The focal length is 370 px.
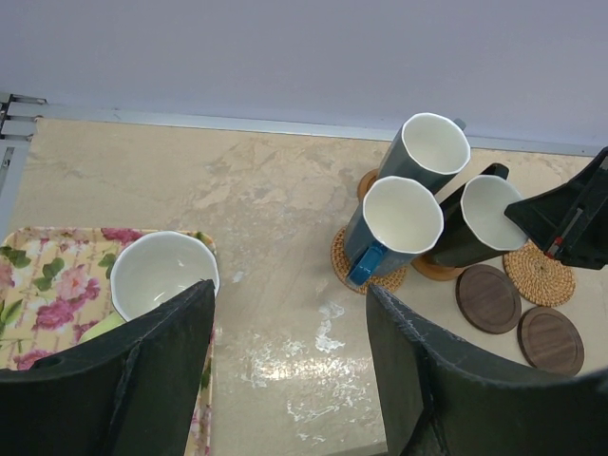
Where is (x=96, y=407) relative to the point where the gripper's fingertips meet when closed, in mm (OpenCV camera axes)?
(-30, 7, -83)

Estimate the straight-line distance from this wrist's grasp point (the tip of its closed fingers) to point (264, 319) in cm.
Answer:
27.4

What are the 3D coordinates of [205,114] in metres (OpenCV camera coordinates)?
(-0.149, -0.166, 0.527)

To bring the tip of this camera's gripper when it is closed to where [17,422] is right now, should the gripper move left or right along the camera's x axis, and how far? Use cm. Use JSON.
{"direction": "left", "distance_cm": 3.1}

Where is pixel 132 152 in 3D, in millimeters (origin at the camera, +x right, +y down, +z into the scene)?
(-222, -98, 461)

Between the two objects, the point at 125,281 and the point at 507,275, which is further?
the point at 507,275

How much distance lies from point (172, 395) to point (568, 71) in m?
0.624

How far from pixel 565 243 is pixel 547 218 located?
0.045 m

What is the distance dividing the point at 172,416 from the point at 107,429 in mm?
35

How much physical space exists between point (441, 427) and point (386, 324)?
4.6 centimetres

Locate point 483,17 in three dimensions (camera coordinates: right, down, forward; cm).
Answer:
(19.9, -24.6, 42.2)

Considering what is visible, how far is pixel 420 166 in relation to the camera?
38.8 centimetres

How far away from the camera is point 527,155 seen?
600mm

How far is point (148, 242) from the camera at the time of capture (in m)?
0.302

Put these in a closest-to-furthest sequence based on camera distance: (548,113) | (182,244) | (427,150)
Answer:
(182,244)
(427,150)
(548,113)

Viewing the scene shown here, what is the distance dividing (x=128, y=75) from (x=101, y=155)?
0.347 ft

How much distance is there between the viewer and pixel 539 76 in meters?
0.509

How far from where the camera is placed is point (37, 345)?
0.352 m

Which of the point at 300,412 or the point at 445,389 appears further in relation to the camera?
the point at 300,412

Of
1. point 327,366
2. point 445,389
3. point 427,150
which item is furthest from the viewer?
point 427,150

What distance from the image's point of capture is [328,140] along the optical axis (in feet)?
1.740

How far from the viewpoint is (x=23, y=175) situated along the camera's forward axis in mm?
422

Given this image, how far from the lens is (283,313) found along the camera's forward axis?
416 millimetres

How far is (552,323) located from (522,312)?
41 mm

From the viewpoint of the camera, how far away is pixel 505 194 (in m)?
0.391

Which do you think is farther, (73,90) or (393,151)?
(73,90)

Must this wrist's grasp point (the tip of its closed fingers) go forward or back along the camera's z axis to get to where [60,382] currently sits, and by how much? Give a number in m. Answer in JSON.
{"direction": "back", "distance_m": 0.092}
